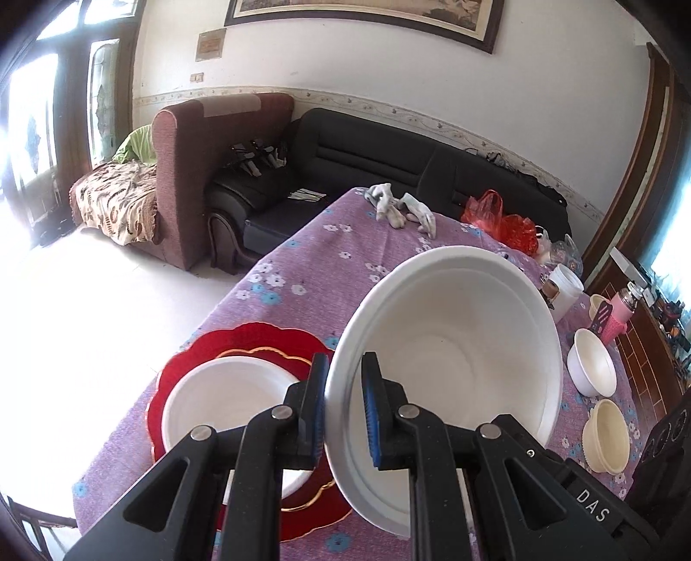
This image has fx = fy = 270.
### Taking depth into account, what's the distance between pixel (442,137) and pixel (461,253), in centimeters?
About 167.1 centimeters.

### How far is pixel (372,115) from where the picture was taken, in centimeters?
About 143.0 centimeters.

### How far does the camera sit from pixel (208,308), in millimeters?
About 1231 millimeters.

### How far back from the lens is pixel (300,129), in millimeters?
About 1370 millimeters.

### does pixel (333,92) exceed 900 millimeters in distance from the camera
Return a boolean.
True

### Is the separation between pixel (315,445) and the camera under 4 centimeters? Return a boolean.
False

